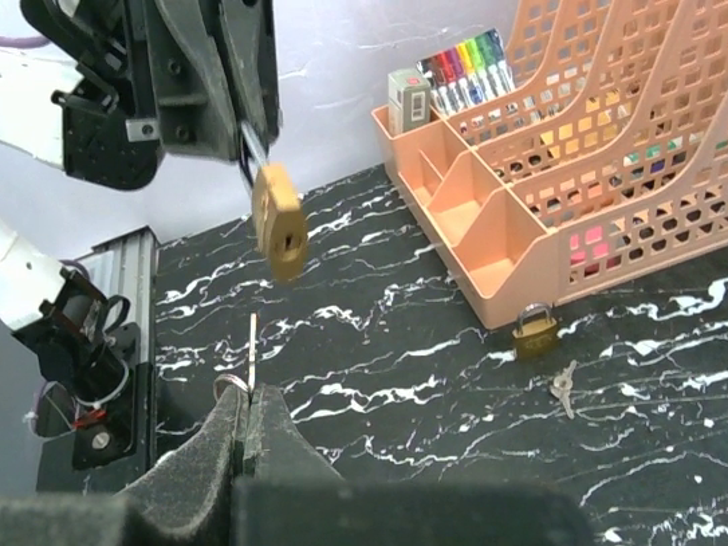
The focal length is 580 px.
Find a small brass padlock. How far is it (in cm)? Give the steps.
Pixel: (535, 332)
Edges: (514, 331), (557, 331)
Size in pixels = 557 - 514 = 43 px
Real size ≈ 3.7 cm
Depth = focal length × real size / size in pixels = 580 × 3.7 / 43 = 49.9 cm
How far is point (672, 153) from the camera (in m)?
0.54
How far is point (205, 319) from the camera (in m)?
0.69
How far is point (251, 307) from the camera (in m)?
0.68
